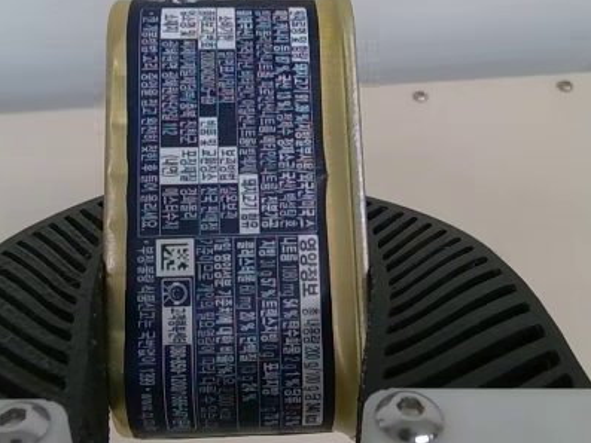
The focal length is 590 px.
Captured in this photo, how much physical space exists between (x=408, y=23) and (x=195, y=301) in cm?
51.1

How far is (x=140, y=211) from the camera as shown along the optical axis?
0.328 ft

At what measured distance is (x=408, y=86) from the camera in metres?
0.55

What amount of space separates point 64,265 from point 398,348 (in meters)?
0.06

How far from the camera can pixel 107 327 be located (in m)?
0.10

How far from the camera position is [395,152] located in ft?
1.61

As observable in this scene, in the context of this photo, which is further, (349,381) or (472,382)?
(349,381)

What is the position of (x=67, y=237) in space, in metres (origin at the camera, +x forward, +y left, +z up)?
(0.106, 0.042, -0.003)

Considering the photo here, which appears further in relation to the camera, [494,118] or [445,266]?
[494,118]

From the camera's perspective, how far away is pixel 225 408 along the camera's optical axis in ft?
0.32

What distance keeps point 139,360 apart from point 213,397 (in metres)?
0.01

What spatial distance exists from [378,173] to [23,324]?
41.0 centimetres

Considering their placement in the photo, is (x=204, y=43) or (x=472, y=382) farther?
(x=204, y=43)

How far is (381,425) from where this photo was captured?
6.2cm

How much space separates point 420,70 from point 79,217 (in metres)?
0.53

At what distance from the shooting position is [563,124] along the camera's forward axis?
0.52 metres

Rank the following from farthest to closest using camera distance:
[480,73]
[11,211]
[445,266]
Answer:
[480,73]
[11,211]
[445,266]

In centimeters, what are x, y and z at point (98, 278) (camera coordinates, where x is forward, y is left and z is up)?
(9.8, 3.3, -1.0)

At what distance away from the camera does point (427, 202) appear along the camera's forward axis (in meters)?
0.46

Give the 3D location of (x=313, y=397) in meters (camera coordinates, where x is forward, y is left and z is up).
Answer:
(0.100, -0.003, -0.030)

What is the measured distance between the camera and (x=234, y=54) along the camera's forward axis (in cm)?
10.6

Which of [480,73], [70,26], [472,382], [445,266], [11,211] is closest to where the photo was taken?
[472,382]

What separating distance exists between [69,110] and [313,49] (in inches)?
18.59
